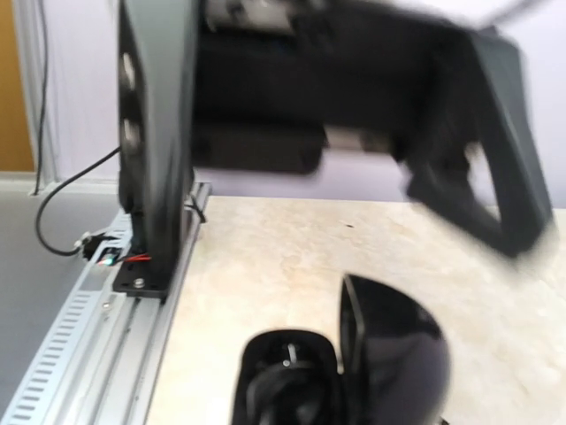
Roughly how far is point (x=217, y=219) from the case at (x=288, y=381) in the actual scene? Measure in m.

0.625 m

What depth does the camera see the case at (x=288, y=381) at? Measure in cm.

6.2 cm

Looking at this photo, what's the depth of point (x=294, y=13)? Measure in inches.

5.1 in

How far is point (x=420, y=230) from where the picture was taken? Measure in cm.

67.1 cm

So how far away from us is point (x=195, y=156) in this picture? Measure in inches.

5.9 in

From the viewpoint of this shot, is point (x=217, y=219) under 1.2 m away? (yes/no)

yes

